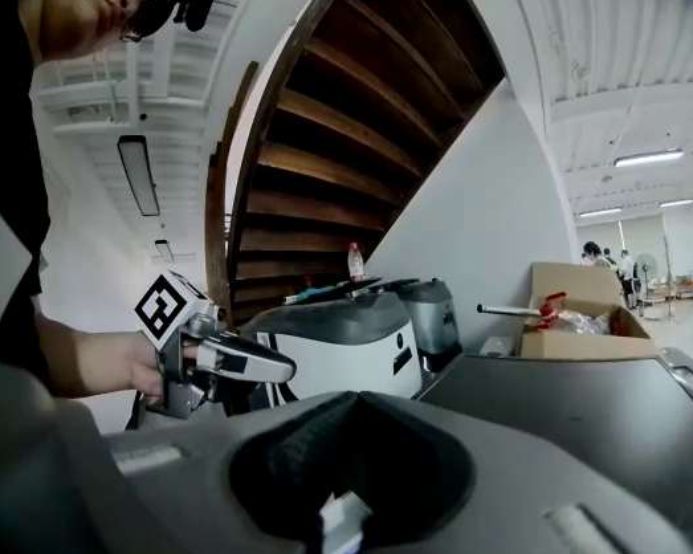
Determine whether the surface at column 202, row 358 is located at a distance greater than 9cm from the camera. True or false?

True.

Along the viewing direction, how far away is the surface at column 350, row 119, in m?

1.012m or so.

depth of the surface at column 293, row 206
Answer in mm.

1253mm, roughly.

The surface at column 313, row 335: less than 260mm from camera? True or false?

False.

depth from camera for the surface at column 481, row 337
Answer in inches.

51.7in, roughly.

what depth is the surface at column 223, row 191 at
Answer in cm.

Estimated at 134.5cm.

